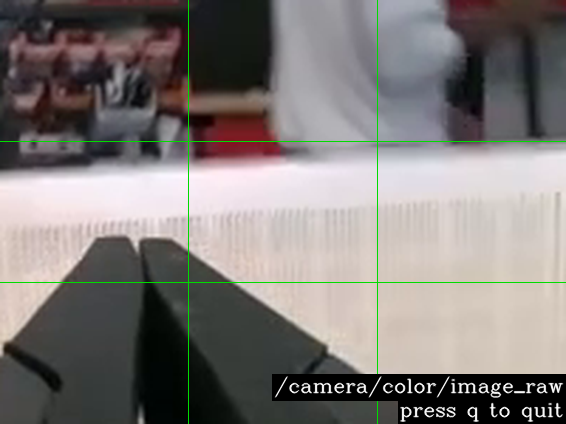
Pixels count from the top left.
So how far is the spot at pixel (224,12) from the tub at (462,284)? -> 3.859 m
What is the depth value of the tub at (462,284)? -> Somewhere near 0.500 m.
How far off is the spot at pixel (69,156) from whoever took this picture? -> Around 2.240 m.
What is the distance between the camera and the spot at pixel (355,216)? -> Its depth is about 0.477 m.
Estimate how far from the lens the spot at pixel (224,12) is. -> It's about 4.225 m away.
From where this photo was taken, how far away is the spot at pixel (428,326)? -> Looks like 0.496 m.
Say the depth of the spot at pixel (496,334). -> About 0.508 m.
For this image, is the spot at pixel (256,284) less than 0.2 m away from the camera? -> No.
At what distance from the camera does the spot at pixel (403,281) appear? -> It's about 0.489 m away.
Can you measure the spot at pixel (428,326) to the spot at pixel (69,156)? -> Around 1.851 m, point to point.
